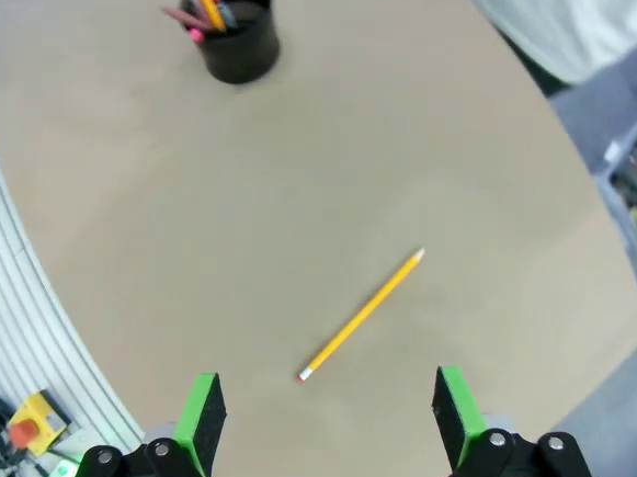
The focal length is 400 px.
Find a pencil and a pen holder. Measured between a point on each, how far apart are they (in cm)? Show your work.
Pencil: at (413, 261), depth: about 39.1 cm
Pen holder: at (240, 54), depth: about 31.9 cm
Difference in the image plane: about 24.9 cm
Depth difference = 39.1 - 31.9 = 7.2 cm
Distance = sqrt(difference in the image plane^2 + depth difference^2) = sqrt(24.9^2 + 7.2^2) = 25.9 cm
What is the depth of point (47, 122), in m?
0.378
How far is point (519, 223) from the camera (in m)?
0.396
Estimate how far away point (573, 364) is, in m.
0.406
